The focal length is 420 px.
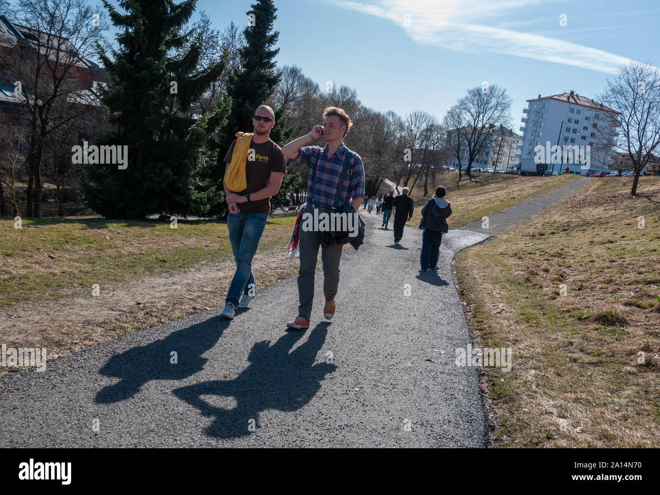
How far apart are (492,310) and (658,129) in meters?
29.5

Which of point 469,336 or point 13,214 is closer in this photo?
point 469,336

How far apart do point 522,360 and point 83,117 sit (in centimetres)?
2811

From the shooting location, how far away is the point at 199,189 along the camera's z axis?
1805 centimetres

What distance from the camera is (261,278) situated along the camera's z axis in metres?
7.92

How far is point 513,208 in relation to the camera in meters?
32.6

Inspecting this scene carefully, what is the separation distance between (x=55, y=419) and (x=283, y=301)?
3.74 metres

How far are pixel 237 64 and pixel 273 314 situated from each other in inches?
1334

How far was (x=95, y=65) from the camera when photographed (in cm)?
2529

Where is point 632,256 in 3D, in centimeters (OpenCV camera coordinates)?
(745, 23, 1044)

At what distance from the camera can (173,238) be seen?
11.3 metres

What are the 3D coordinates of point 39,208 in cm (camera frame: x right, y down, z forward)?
(-1578, -212, 2307)

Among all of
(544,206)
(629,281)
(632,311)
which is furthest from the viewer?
(544,206)

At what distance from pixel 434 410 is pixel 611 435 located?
1.30 metres

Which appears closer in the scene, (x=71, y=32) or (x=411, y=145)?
(x=71, y=32)

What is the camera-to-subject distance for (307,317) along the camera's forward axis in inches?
202

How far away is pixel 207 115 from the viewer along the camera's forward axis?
52.9 feet

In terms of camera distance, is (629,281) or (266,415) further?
(629,281)

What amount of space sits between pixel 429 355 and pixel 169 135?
50.1ft

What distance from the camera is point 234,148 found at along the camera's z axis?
5063 millimetres

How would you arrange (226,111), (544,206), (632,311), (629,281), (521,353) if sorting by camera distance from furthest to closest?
(544,206) > (226,111) > (629,281) > (632,311) > (521,353)

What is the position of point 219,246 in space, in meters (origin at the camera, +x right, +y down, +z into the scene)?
(-2.92, -0.03, 11.19)

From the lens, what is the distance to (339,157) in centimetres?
494
